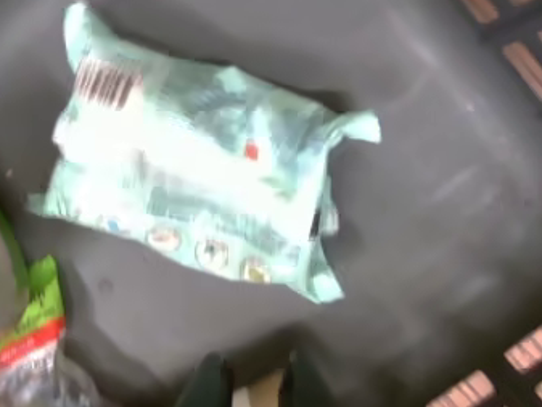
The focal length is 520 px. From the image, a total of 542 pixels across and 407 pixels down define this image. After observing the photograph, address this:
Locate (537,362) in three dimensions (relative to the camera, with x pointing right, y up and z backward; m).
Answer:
(0.092, -0.055, -0.185)

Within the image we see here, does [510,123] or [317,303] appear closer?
[510,123]

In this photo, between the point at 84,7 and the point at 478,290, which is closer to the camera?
the point at 84,7

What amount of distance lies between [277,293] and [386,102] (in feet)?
0.296

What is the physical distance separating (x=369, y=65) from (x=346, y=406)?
142mm

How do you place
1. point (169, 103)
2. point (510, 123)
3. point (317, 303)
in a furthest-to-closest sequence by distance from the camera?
point (317, 303) → point (510, 123) → point (169, 103)

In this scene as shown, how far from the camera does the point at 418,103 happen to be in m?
0.206

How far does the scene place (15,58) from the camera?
0.208 meters

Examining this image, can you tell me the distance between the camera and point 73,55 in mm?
191

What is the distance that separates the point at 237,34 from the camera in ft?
0.672

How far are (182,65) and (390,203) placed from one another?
98 millimetres

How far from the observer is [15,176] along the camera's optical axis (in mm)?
217

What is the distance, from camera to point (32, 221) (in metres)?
0.219

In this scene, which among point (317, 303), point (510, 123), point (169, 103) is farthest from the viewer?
point (317, 303)

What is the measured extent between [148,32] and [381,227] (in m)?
0.122

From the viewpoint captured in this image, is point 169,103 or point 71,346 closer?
point 169,103

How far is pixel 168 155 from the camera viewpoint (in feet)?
0.597

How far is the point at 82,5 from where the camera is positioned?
19.0cm

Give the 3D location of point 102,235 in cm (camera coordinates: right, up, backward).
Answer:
(-7.2, -1.4, -22.0)

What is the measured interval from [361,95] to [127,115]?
0.090 m

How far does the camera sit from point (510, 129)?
0.202m

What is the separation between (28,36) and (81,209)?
0.258ft

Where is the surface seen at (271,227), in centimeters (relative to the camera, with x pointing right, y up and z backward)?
(0.0, -0.8, -18.5)
